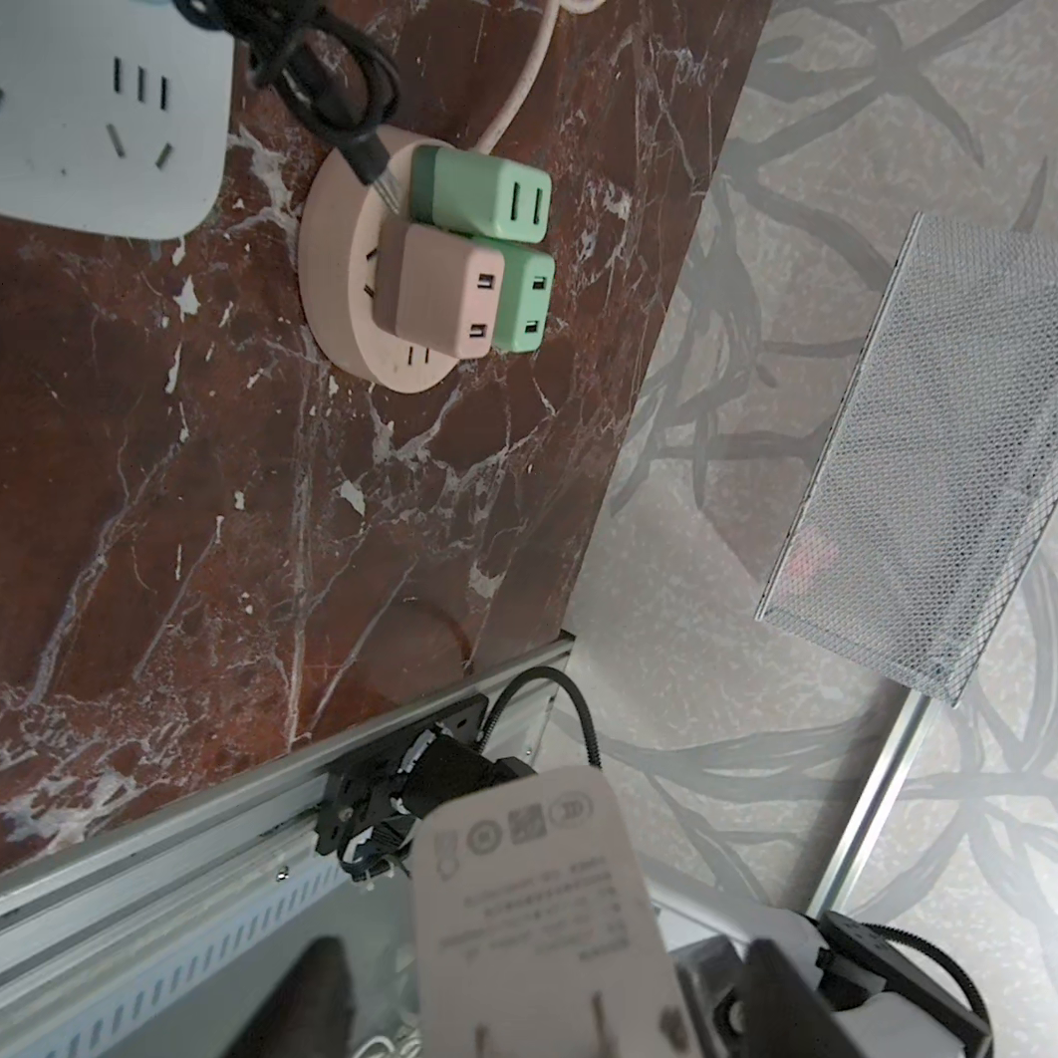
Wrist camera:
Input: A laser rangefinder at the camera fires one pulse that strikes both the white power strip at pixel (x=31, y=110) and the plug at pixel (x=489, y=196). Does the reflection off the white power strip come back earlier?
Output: Yes
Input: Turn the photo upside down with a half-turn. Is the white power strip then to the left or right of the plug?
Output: Right
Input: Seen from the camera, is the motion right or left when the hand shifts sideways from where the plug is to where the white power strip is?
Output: Left
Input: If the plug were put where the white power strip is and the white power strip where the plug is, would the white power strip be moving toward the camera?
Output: No
